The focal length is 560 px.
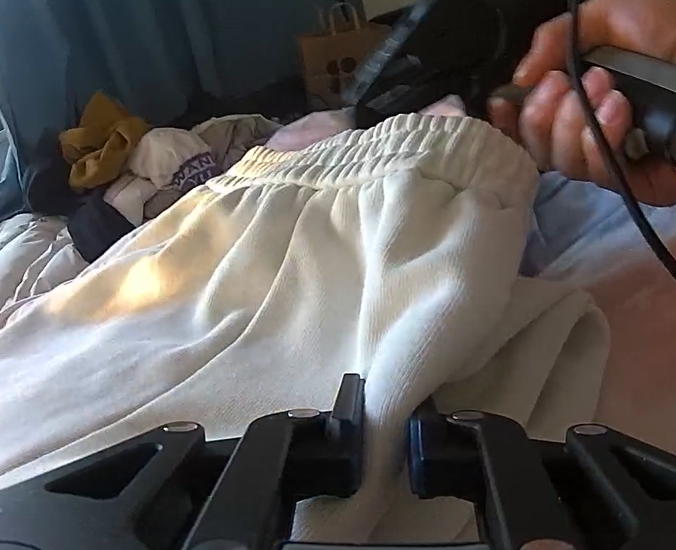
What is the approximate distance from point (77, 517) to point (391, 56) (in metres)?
0.230

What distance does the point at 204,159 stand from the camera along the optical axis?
3.917ft

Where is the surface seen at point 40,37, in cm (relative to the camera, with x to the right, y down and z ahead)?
(-86.0, -65.6, 134.6)

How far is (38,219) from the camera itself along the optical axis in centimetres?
118.4

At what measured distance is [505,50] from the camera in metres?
0.248

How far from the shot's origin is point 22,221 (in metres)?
1.182

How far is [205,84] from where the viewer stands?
1.759 m

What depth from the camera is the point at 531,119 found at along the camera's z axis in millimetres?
225

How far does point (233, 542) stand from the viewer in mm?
64

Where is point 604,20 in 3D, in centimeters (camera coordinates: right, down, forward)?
(11.7, -11.4, 21.4)

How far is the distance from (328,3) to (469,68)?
2.005m

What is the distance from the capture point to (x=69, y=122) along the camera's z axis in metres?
1.413

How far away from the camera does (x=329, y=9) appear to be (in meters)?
2.007

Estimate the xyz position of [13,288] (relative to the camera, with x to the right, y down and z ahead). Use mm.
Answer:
(-646, 31, 995)

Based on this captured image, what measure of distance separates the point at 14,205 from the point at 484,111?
1.333 m
